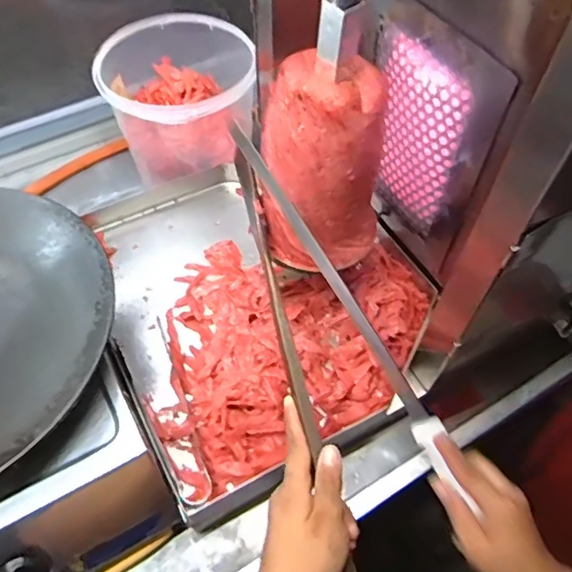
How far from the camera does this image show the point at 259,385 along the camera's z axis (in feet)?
1.809

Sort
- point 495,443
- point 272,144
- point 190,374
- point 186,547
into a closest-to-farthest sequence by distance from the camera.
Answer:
point 272,144 → point 186,547 → point 190,374 → point 495,443

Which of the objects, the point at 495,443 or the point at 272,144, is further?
the point at 495,443

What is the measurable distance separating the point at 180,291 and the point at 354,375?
0.236 m

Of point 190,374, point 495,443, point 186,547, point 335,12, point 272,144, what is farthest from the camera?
point 495,443

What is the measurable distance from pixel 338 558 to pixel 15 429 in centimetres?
28.0

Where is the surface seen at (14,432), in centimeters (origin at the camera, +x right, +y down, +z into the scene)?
(-22.3, 12.0, 43.5)

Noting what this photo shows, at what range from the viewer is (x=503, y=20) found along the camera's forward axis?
0.391 meters

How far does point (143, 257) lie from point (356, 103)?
0.377 meters

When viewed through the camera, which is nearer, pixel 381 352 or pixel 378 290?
pixel 381 352

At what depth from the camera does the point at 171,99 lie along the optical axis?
77.9 cm

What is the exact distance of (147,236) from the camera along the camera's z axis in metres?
0.711

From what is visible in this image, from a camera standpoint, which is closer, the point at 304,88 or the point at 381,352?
the point at 304,88

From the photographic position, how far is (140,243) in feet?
2.308

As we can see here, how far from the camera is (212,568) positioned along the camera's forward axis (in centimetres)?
52.0

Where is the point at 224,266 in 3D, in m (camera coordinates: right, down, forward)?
(-0.079, -0.025, 0.681)

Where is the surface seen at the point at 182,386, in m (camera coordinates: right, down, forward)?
(-0.112, 0.109, 0.575)

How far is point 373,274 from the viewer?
65.6cm

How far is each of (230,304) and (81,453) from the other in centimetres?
22.9

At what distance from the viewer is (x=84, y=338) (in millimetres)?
480

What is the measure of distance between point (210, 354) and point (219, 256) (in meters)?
0.154

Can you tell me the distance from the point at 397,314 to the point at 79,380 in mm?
343

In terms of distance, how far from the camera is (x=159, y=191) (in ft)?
2.428
